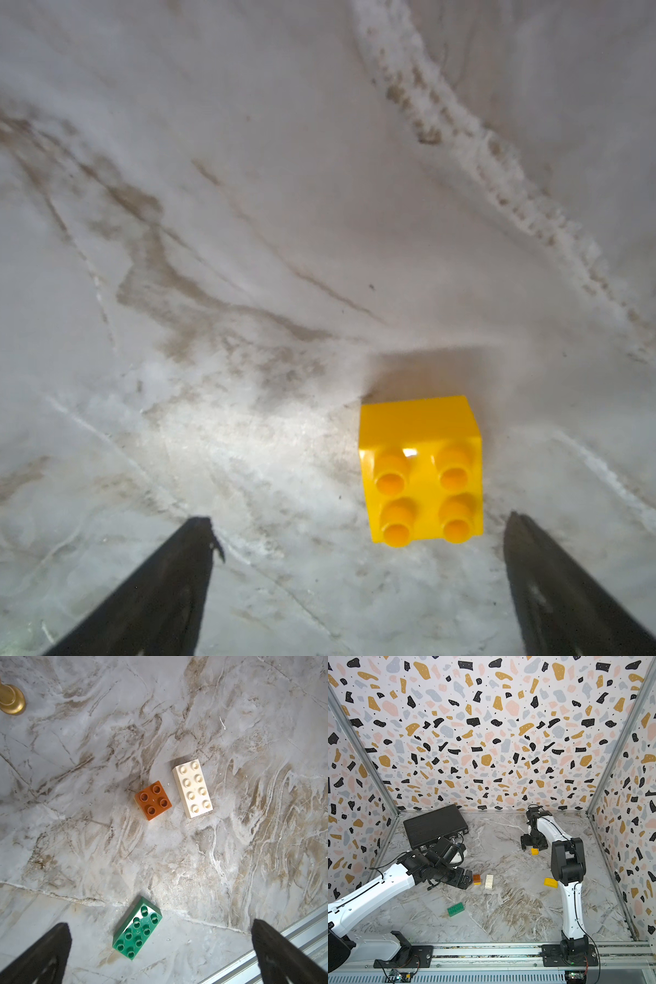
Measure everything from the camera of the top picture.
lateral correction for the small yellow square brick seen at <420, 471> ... Right.
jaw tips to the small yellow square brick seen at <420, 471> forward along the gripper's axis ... 8 mm.
